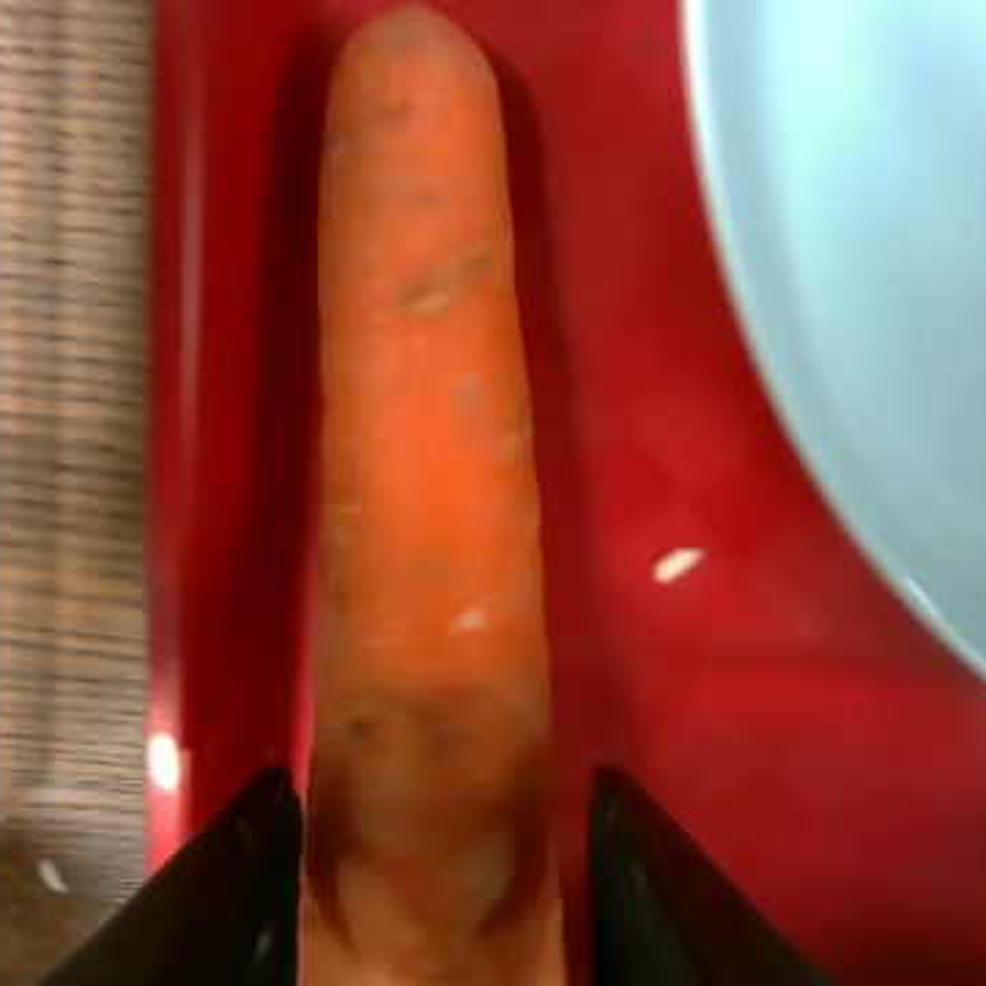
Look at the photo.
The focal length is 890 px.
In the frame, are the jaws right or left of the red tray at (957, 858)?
left
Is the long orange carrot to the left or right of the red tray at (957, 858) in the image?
left
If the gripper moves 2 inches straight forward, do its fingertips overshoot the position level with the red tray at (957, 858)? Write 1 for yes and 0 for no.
1
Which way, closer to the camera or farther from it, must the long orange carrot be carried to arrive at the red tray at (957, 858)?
farther
